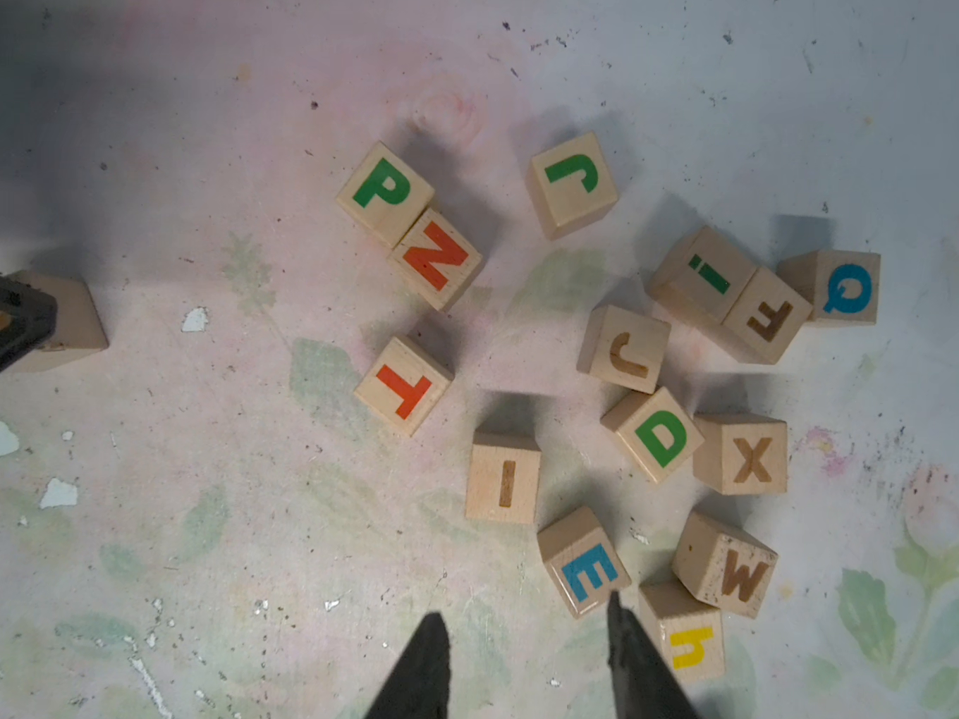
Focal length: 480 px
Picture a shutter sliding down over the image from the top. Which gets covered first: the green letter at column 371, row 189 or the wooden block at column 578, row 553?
the green letter
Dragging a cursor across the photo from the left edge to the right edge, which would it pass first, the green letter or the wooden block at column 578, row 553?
the green letter
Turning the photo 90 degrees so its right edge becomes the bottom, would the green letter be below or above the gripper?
above
